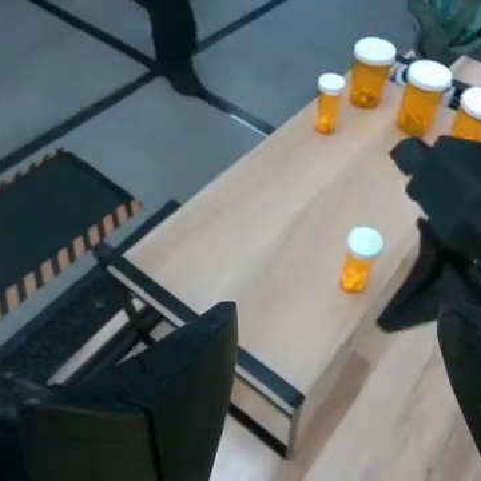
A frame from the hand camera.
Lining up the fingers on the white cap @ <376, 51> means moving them seven centimetres to the right and nine centimetres up.
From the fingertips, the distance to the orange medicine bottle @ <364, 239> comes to twenty-two centimetres.
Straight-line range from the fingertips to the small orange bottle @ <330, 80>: thirty-eight centimetres.
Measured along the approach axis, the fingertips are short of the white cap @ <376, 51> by forty-two centimetres.
